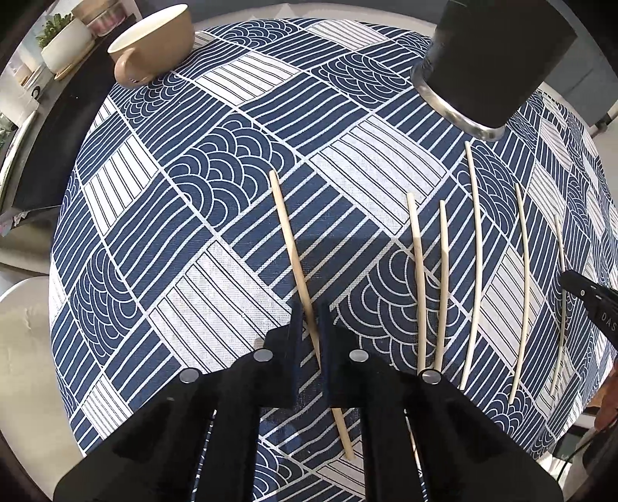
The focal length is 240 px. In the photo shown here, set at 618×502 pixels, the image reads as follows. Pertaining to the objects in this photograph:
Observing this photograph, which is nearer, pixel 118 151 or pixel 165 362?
pixel 165 362

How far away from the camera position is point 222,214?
141 millimetres

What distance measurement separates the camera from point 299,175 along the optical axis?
0.482 feet

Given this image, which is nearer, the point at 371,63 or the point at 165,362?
the point at 165,362

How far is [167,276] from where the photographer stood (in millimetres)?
132

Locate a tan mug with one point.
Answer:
(155, 43)

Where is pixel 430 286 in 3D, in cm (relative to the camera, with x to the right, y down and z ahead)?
(7.6, 2.1, 13.4)

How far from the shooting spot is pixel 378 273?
0.135 m

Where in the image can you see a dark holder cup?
[491, 58]

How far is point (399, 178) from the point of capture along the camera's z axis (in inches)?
5.84

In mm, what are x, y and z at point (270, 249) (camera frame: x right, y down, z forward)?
(-22, -1, 137)

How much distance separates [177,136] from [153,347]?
0.521 ft

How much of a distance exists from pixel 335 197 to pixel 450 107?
14.7 cm

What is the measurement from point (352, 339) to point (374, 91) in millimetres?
195

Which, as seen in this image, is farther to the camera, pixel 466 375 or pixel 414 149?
pixel 414 149

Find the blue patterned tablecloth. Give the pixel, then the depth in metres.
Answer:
[216,185], 0.145 metres

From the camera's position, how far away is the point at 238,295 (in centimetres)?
13.1

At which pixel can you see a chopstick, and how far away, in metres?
(288, 236), 0.139 metres

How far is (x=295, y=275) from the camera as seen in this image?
0.438ft

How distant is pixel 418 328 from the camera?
128 millimetres

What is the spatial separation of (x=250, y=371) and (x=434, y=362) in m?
0.117
